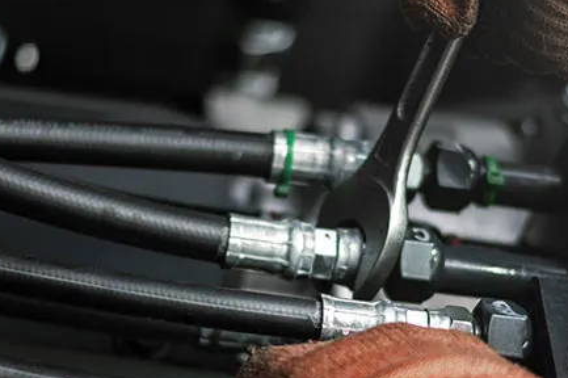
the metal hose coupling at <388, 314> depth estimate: 61.4 centimeters.
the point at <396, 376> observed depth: 51.9 centimeters.
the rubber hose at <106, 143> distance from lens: 67.8 centimeters.
